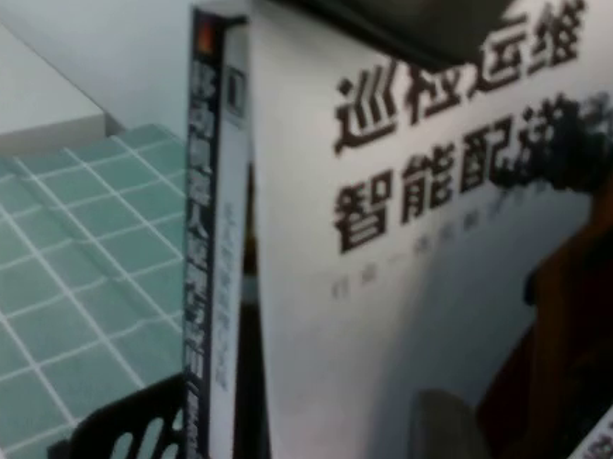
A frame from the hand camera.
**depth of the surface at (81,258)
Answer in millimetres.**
Approximately 523 millimetres.

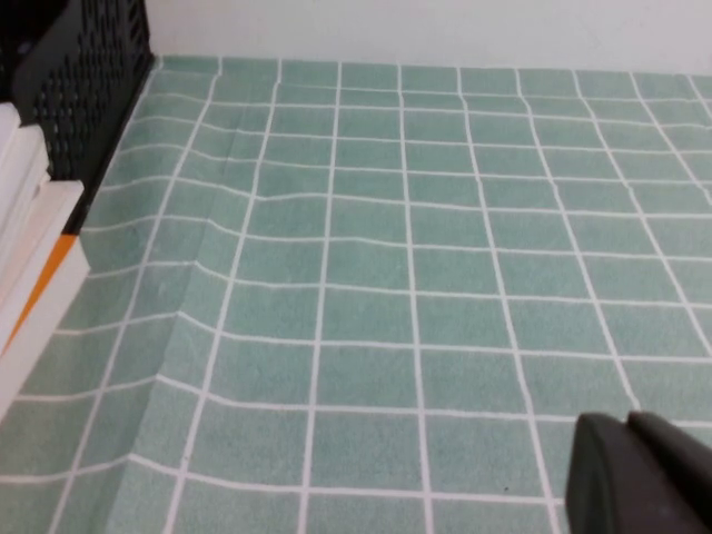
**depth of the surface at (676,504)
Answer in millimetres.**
Approximately 83 millimetres.

